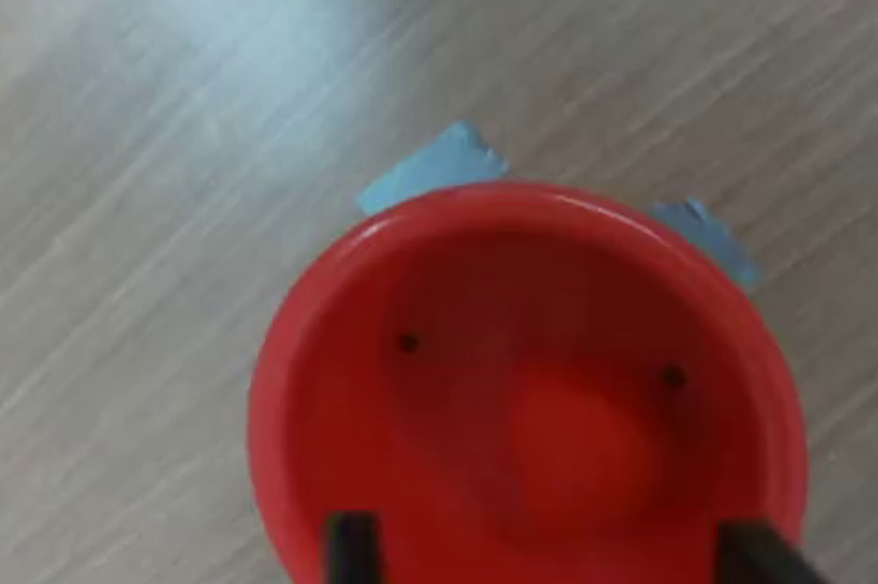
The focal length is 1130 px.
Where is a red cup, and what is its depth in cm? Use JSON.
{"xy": [522, 388], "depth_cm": 26.5}
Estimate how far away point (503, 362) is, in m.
0.265
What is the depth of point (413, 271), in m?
0.262
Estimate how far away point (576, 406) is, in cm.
26.3
